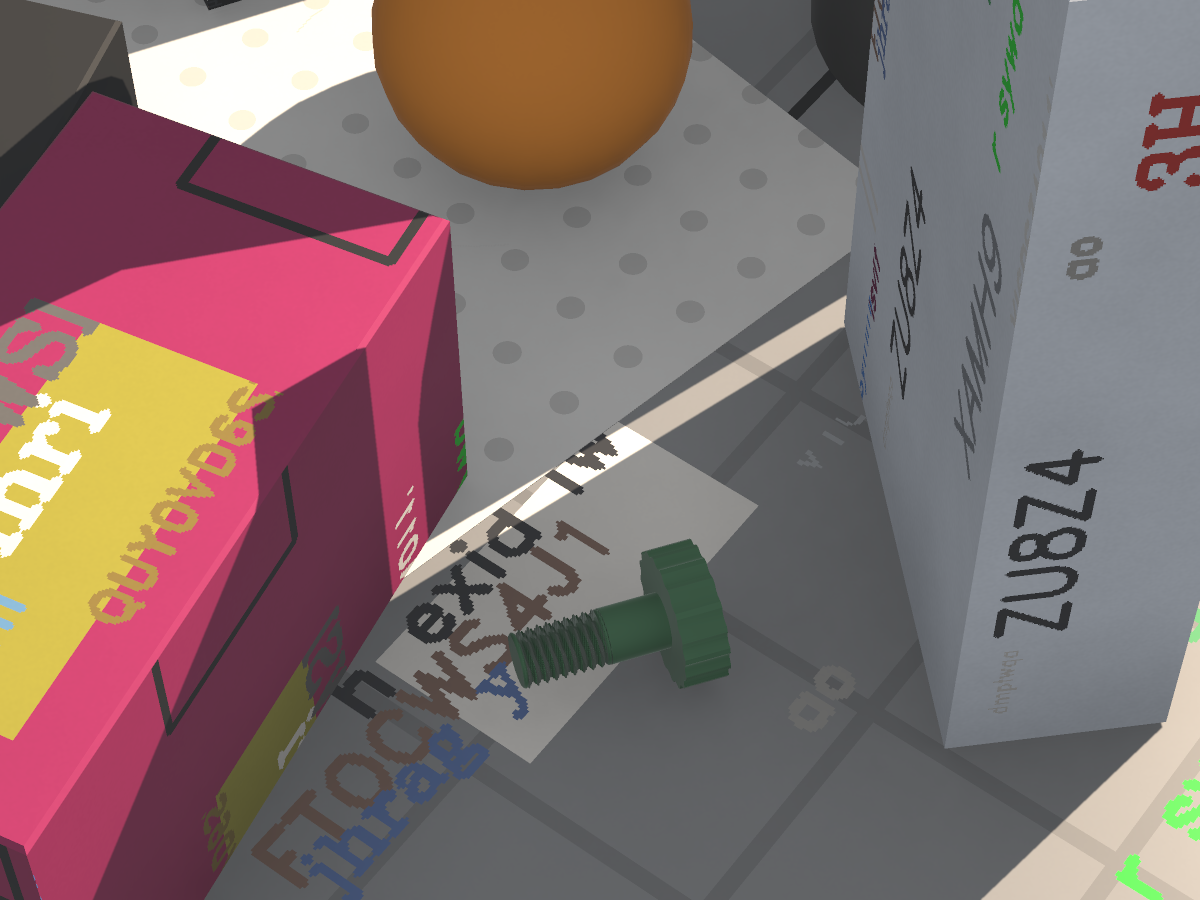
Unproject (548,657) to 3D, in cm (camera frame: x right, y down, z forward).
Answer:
(-0.8, 3.4, 49.6)

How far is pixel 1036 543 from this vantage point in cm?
45.6

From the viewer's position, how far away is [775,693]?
509mm

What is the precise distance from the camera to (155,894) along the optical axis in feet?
1.522

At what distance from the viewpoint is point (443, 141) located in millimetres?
551

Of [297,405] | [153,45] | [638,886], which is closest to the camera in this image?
[297,405]

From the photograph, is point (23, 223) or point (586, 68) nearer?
point (23, 223)

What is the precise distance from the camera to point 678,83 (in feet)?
1.828

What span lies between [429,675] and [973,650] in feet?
0.310

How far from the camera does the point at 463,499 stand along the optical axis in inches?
20.99

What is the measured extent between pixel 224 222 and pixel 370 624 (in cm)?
7.8

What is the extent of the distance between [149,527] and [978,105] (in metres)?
0.135

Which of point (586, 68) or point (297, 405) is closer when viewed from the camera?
point (297, 405)

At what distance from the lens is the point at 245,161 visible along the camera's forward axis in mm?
487

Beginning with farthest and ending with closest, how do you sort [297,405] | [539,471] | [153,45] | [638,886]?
1. [153,45]
2. [539,471]
3. [638,886]
4. [297,405]

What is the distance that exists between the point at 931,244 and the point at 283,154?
16.5cm

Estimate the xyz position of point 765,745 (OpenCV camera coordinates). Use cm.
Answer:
(2.8, 4.9, 50.3)

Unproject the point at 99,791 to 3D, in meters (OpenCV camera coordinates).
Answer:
(-0.071, 0.049, 0.428)

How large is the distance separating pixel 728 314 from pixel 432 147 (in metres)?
0.063

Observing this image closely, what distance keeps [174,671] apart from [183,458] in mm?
33

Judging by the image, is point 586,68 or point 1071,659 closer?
point 1071,659

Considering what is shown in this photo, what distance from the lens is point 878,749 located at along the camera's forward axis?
502 mm

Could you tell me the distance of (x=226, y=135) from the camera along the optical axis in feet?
1.920
